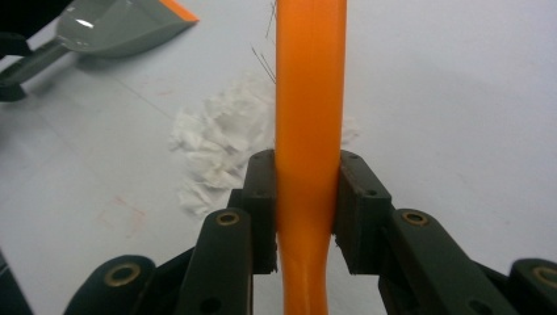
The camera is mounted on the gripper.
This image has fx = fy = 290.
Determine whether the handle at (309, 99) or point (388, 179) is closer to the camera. The handle at (309, 99)
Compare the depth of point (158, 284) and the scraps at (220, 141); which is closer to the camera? Point (158, 284)
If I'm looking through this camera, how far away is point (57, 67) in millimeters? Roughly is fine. Around 389mm
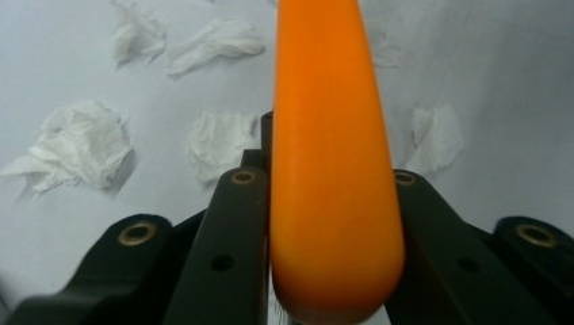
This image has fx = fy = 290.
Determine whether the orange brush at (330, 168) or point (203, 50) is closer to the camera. The orange brush at (330, 168)
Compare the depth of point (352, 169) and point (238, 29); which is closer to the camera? Point (352, 169)
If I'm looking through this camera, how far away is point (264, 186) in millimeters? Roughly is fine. Around 82mm
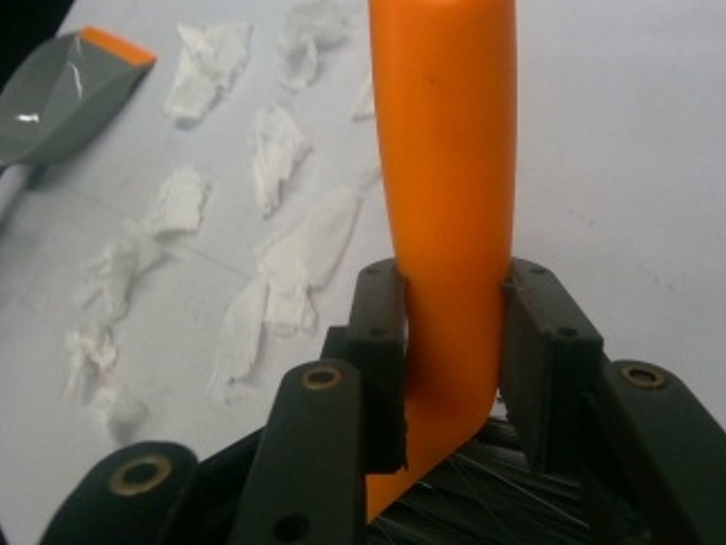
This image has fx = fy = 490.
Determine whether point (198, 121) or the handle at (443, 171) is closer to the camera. The handle at (443, 171)
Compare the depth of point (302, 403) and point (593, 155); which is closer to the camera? Point (302, 403)
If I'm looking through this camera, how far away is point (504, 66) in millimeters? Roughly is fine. Around 77mm
